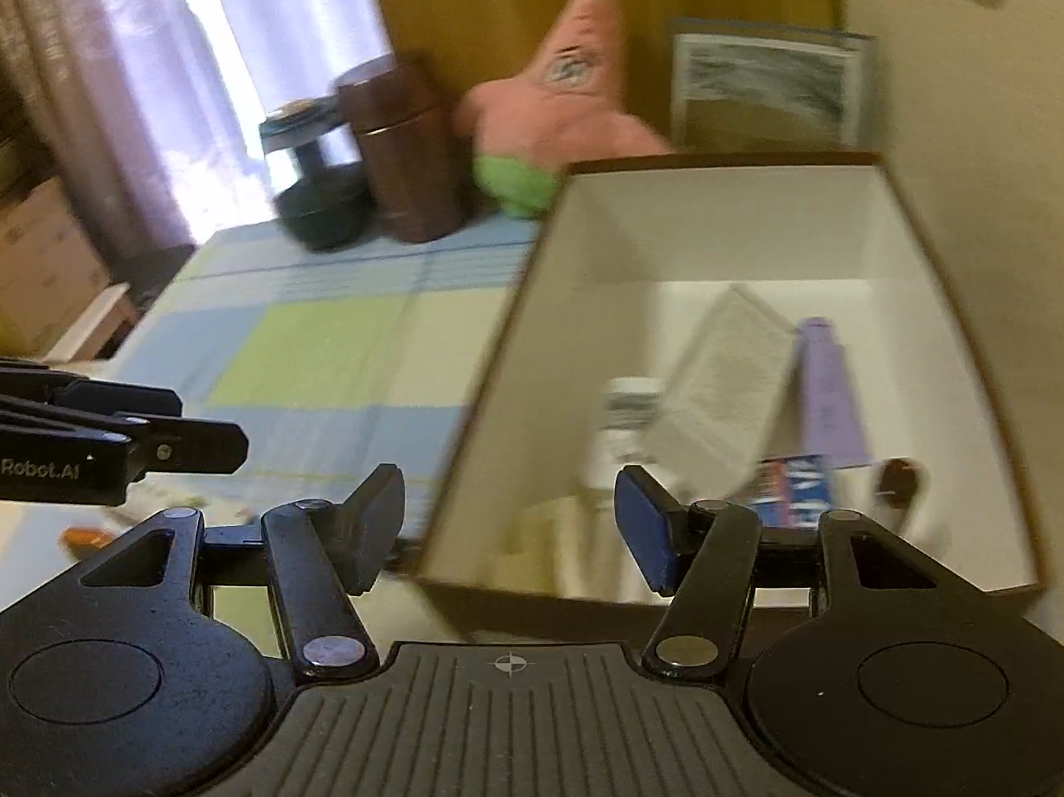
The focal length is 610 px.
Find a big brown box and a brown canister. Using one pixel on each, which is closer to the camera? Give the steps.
Big brown box: pixel (30, 273), depth: about 133.3 cm
Brown canister: pixel (392, 101), depth: about 56.2 cm
Comparison: 56.2 < 133.3
Answer: brown canister
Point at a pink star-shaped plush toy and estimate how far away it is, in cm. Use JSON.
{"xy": [540, 120], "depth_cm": 53.3}
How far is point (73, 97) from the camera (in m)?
1.565
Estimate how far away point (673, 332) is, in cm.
45.3
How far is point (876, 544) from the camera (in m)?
0.075
